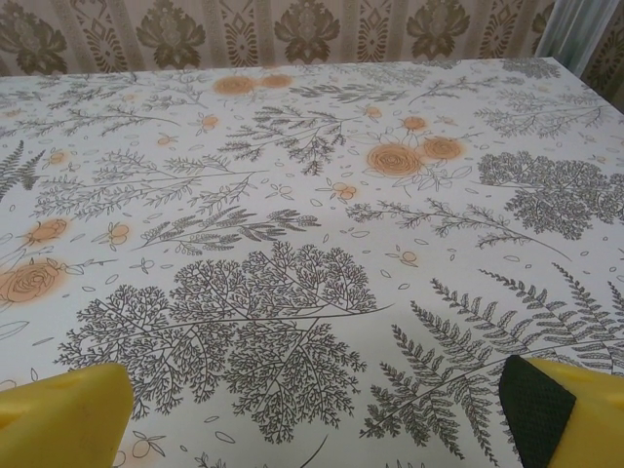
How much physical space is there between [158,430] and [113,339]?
0.05m

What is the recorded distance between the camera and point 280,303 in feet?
0.65

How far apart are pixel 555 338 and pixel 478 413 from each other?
5.9cm

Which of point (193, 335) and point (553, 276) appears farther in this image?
point (553, 276)

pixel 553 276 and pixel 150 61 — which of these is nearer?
pixel 553 276

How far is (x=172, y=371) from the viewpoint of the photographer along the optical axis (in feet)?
0.57

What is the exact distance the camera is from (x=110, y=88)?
360mm

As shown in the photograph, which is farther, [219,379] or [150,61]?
[150,61]

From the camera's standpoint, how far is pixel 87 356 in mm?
177

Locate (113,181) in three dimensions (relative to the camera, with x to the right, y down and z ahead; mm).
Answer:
(-141, -36, 265)

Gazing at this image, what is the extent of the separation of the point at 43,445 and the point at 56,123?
33.4 centimetres

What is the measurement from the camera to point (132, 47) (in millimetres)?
391

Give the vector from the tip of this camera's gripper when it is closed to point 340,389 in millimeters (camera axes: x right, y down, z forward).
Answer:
(10, 33, 74)

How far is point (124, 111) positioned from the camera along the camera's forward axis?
330 millimetres

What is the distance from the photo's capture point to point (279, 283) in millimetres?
207

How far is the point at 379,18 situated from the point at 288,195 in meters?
0.25

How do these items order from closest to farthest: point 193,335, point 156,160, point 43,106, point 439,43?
point 193,335
point 156,160
point 43,106
point 439,43

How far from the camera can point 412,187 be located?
10.29 inches

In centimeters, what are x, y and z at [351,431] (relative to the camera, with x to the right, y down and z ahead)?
(1.5, 8.1, 15.5)

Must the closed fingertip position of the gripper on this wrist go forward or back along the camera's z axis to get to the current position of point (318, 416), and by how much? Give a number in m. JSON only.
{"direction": "forward", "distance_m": 0.066}

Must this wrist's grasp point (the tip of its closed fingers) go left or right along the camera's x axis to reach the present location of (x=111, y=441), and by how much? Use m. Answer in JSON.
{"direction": "left", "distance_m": 0.047}

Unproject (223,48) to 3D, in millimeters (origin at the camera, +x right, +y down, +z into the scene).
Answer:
(-96, -195, 399)

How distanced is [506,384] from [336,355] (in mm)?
95

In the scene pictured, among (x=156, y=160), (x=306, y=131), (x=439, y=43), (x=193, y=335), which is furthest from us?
(x=439, y=43)

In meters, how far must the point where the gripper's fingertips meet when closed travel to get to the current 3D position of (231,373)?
0.09

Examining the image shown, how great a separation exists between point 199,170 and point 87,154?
9.3 cm

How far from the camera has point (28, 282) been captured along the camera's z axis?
0.21m
